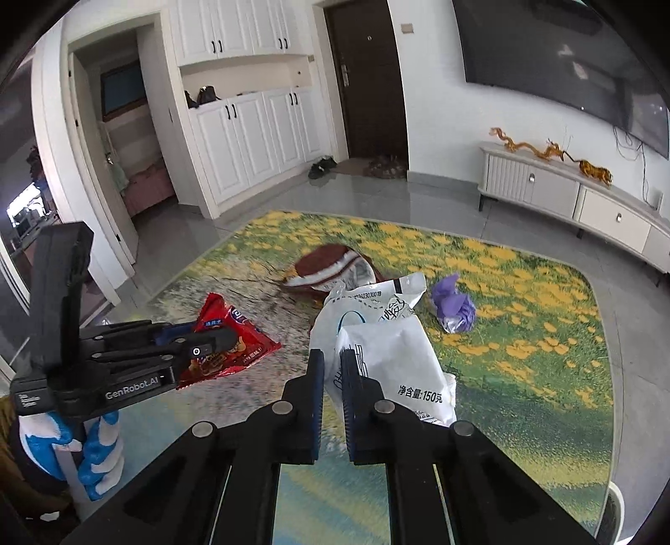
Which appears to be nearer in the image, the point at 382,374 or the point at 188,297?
the point at 382,374

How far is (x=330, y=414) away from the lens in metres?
0.177

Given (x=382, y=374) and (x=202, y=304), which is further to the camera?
(x=202, y=304)

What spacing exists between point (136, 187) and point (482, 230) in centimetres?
369.0

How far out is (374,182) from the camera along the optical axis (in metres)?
1.890

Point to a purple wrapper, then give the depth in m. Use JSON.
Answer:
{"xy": [454, 304], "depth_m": 0.195}

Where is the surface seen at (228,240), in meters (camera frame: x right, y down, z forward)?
(-0.185, -0.092, 0.434)

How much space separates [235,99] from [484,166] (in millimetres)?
1870

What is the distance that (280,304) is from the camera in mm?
283

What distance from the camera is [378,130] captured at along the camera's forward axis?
223.3 centimetres

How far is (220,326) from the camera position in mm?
174

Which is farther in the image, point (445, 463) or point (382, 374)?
point (382, 374)

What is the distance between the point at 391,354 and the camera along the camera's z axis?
0.137 meters

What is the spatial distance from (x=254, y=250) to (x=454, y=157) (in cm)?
170.0

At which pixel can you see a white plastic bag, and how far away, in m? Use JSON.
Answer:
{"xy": [385, 352], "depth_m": 0.137}

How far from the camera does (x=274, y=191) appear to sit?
81.87 inches

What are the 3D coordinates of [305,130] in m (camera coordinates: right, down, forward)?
(-0.252, -1.617, 2.216)

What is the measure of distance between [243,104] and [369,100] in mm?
1260

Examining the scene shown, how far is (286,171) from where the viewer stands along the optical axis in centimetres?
225.6
